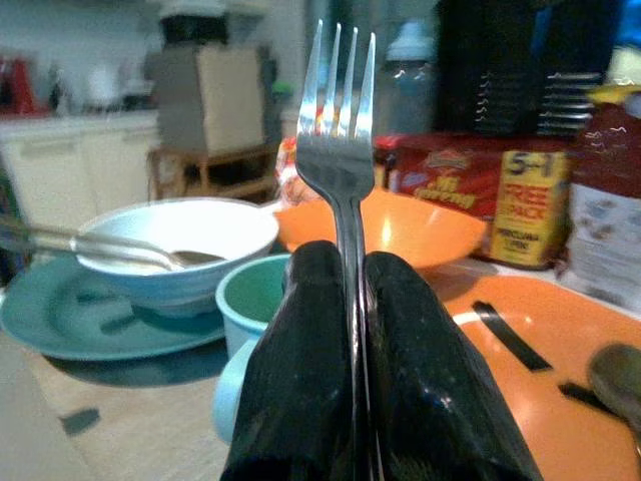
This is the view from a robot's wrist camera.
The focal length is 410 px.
1. Work out how far the spot at (338, 104) is from the camera's viewpoint.
From the lens, the spot at (338, 104) is about 14.1 cm away.
2. Tell me which of the spot at (85, 327) and the spot at (453, 185) is more distant from the lens.
Of the two, the spot at (85, 327) and the spot at (453, 185), the farther is the spot at (453, 185).
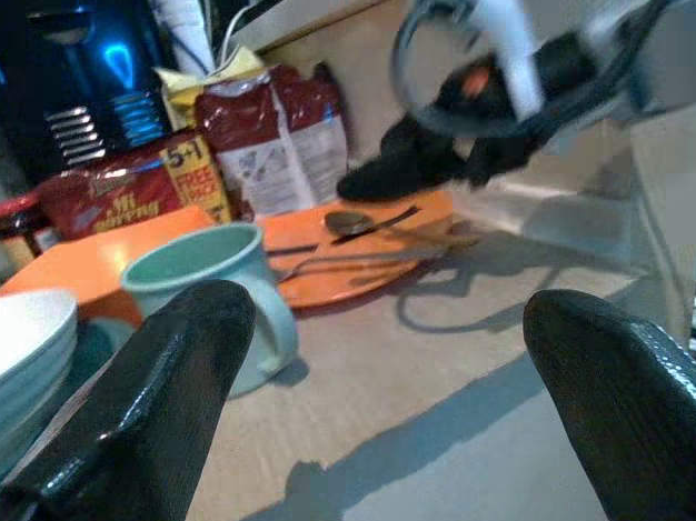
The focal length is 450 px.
3. Work out how far the spot at (99, 142) is from the camera's viewpoint.
From the lens, the spot at (99, 142) is about 62.6 cm away.
4. Tell me which of the spot at (60, 140) and the spot at (69, 296) is more distant from the lens.
Of the two, the spot at (60, 140) and the spot at (69, 296), the farther is the spot at (60, 140).
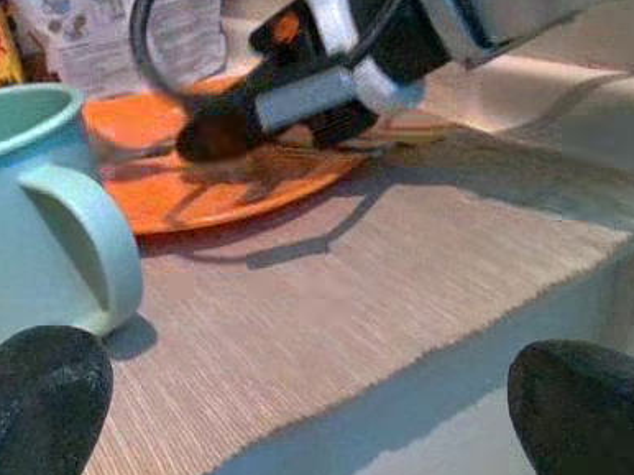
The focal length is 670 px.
5. Work out how far the spot at (621, 339) is from the camera's viewpoint.
From the lens, the spot at (621, 339) is about 35.1 cm away.
6. Tell me which of the spot at (631, 421) and the spot at (477, 152) is more distant from the lens.
Of the two, the spot at (631, 421) and the spot at (477, 152), the farther is the spot at (477, 152).
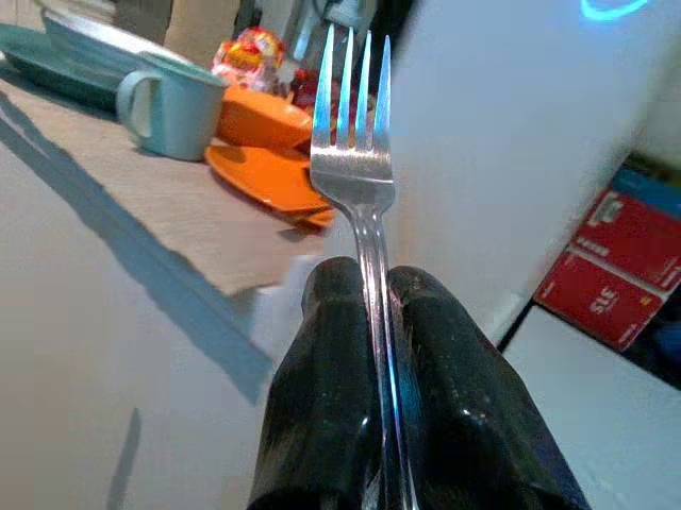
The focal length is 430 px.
7. Work out how far the spot at (269, 203) is from the camera's viewpoint.
From the lens, the spot at (269, 203) is about 37.2 cm away.
8. Tell me which of the spot at (525, 265) and the spot at (259, 238) is more distant from the lens.
Of the two, the spot at (525, 265) and the spot at (259, 238), the farther is the spot at (259, 238).
